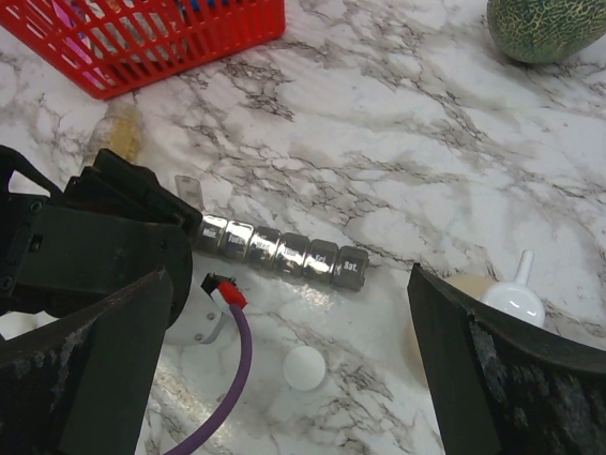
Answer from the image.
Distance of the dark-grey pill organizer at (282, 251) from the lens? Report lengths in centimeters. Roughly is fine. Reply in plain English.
I'd say 40 cm.
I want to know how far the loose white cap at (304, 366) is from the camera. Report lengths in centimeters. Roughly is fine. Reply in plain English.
The camera is 38 cm from the loose white cap at (304, 366).
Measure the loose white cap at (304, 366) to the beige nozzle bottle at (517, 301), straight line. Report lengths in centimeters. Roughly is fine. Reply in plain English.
I'd say 23 cm.
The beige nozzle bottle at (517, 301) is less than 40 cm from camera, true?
yes
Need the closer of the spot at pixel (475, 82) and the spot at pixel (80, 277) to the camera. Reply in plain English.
The spot at pixel (80, 277) is closer.
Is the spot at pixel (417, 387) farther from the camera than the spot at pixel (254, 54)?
no
